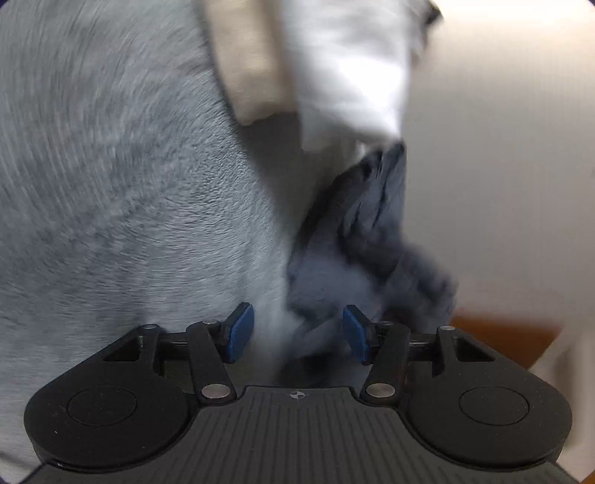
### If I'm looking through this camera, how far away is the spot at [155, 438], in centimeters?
4 centimeters

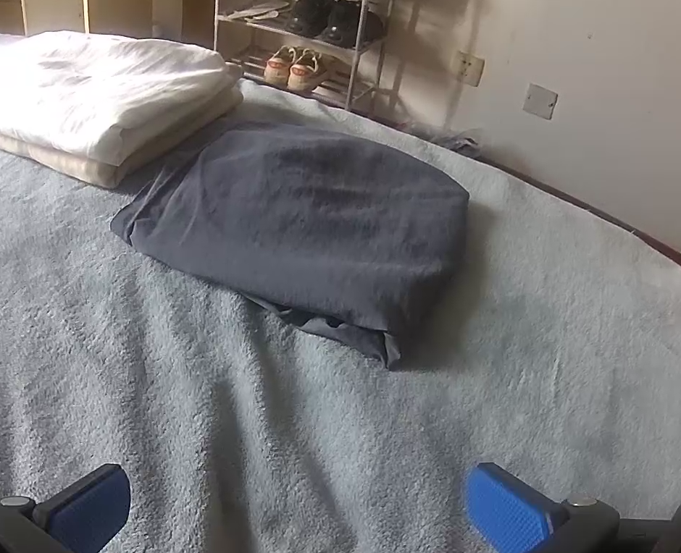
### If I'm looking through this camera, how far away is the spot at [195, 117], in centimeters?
54 centimeters

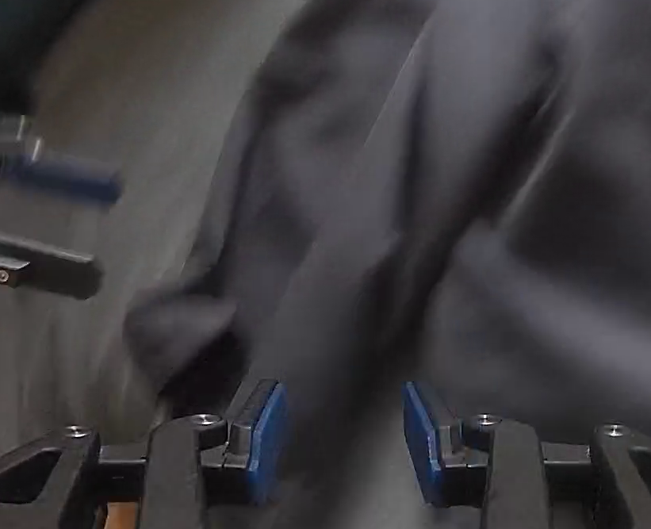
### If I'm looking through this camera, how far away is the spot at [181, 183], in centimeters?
38 centimeters

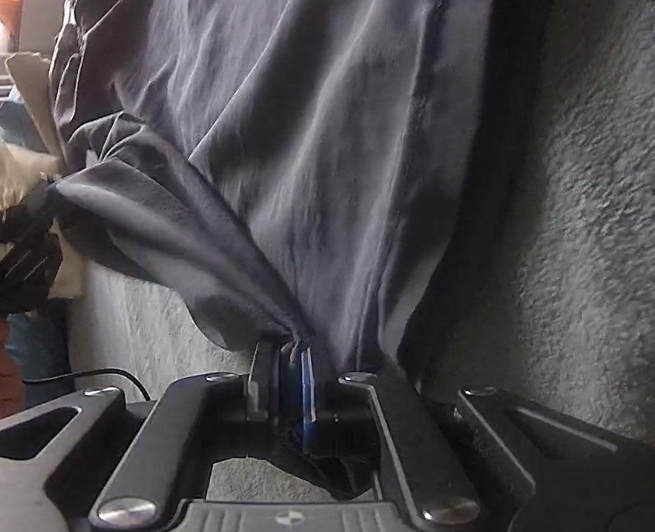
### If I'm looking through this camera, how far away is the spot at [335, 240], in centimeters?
18 centimeters

